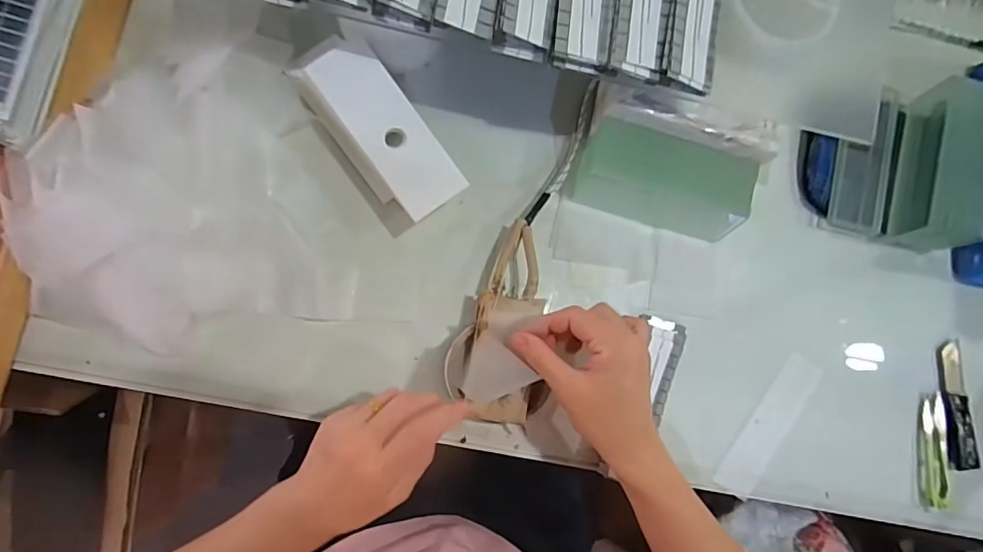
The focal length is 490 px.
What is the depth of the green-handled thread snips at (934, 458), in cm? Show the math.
Opposite edges: (931, 393), (937, 509)
Actual span ~ 10.9 cm
Apparent span = sqrt((937 - 931)**2 + (509 - 393)**2) = 116 px
Depth = focal length * actual span / apparent span = 490 * 10.9 / 116 = 46.0 cm
